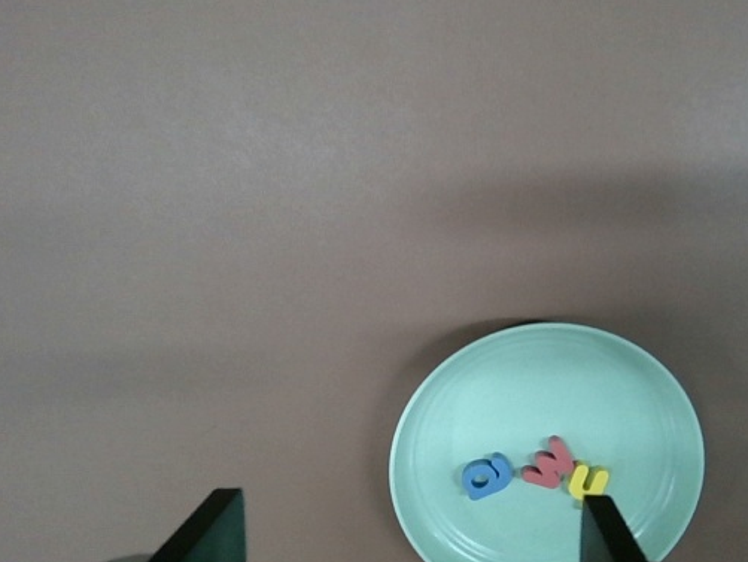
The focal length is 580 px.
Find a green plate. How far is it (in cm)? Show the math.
Location: (528, 383)
Edges: (410, 540), (680, 386)
Size in pixels = √((680 − 410)² + (540 − 386)²) = 311 px
Actual size ≈ 19.8 cm
Distance from the camera = focal length × actual size / size in pixels = 580 × 19.8 / 311 = 36.9 cm
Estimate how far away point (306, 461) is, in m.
0.39
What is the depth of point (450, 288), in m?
0.37
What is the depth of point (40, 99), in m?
0.34
